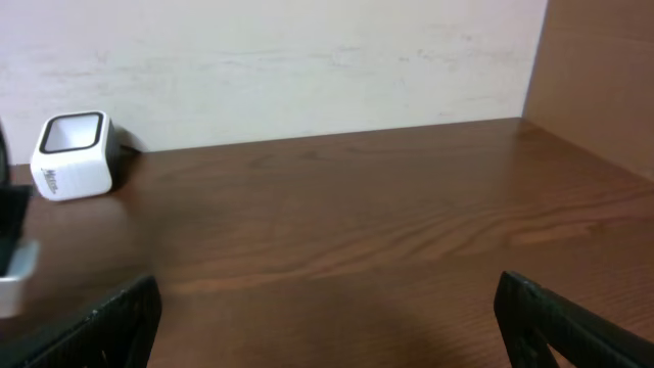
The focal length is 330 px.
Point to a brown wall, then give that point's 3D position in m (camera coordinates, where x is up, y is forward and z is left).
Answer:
(604, 83), at (0.152, 0.502, -0.429)

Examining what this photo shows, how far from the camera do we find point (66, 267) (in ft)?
1.11

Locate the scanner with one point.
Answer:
(71,153)

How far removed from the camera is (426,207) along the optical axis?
410mm

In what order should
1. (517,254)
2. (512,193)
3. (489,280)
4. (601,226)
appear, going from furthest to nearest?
(512,193)
(601,226)
(517,254)
(489,280)

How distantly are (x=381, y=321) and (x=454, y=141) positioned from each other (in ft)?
1.31

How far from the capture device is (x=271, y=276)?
31.9cm

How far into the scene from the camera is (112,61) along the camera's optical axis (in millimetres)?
493

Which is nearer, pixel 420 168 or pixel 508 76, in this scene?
pixel 420 168

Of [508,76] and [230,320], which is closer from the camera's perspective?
[230,320]

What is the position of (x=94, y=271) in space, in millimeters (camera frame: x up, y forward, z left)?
(-90, 334, 233)

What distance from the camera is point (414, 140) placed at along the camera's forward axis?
0.58 meters

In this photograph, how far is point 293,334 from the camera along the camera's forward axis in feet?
0.87

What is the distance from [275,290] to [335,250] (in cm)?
7.7

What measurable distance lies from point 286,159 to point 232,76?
0.16 metres

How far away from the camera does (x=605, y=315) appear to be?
10.59 inches

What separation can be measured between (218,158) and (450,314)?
0.41m

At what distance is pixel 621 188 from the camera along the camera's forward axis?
43.2 centimetres

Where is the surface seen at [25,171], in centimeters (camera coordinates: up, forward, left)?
(1.8, 52.7, 48.0)
